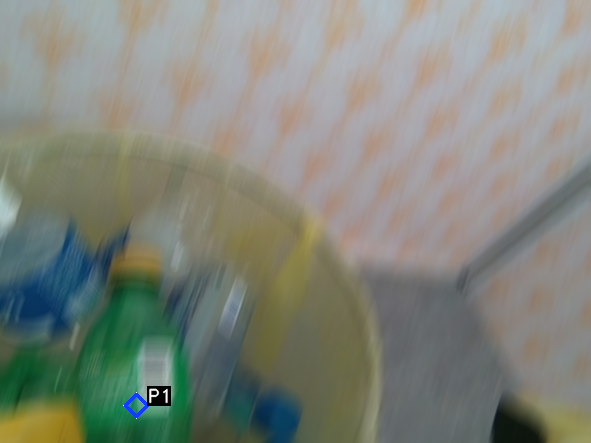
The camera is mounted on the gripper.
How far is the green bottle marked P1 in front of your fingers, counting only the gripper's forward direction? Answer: 4 inches more.
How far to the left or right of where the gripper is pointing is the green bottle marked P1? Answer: That's 3 inches left.
